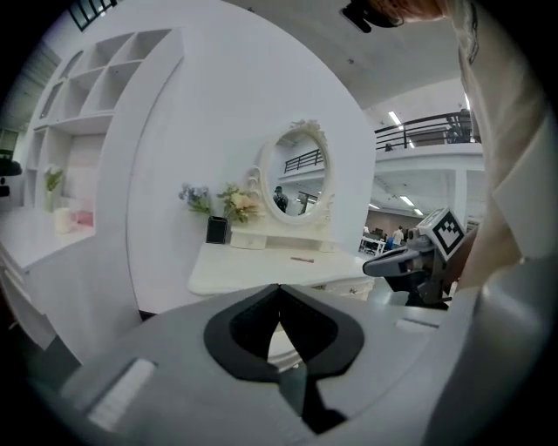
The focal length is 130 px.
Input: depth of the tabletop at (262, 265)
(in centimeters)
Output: 51.7 centimeters
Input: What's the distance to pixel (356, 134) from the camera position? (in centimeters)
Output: 102.6 centimeters
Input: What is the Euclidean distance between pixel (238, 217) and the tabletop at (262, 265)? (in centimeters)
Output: 27.8 centimeters
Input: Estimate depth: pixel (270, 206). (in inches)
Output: 29.4 inches
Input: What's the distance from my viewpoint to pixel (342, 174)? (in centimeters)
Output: 99.9 centimeters
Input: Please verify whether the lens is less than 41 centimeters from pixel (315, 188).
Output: no
